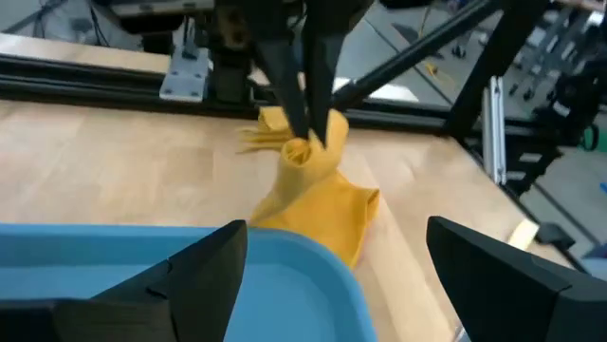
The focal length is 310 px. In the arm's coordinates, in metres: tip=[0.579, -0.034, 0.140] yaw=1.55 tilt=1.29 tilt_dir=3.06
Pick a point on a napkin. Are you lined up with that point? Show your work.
Napkin: at (322, 205)
Where the gripper would land if lowered vertically: below the picture
Gap right in the picture ~ 0.027 m
Gap up in the picture ~ 0.137 m
Picture right, in the arm's axes = (cos(yaw), sin(yaw)) = (cos(1.55), sin(1.55)) = (0.021, 1.000)
Picture up, in the arm's axes = (-sin(yaw), cos(yaw)) = (-1.000, 0.021)
Move = gap right * picture right + gap up * picture up = 0.027 * (0.021, 1.000) + 0.137 * (-1.000, 0.021) = (-0.136, 0.030) m
New position = tip + move = (0.579, -0.034) + (-0.136, 0.030) = (0.443, -0.004) m
Distance to move = sqrt((-0.136)**2 + 0.030**2) = 0.139 m
Lined up (within 0.02 m)? 0.139 >= 0.02, so no
